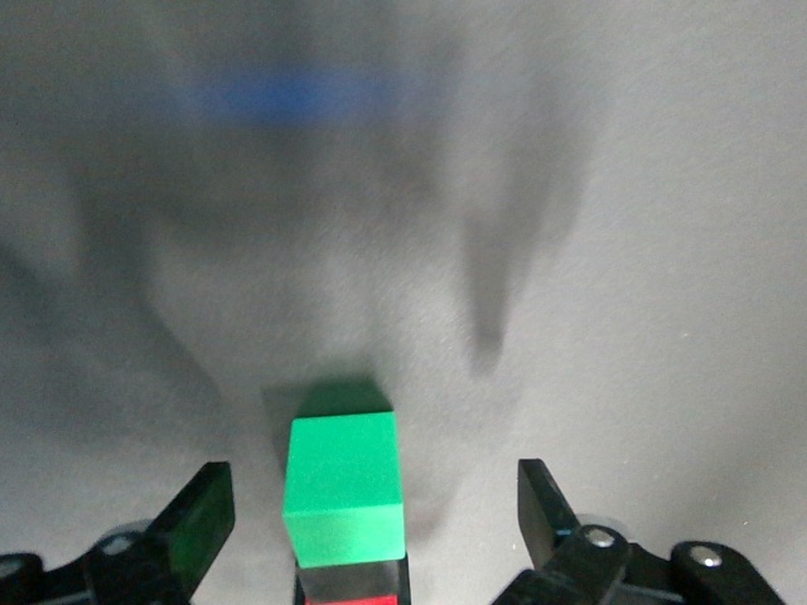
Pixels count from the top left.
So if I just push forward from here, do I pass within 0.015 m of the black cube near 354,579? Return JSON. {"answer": false}
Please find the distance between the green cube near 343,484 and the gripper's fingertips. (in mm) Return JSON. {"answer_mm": 27}
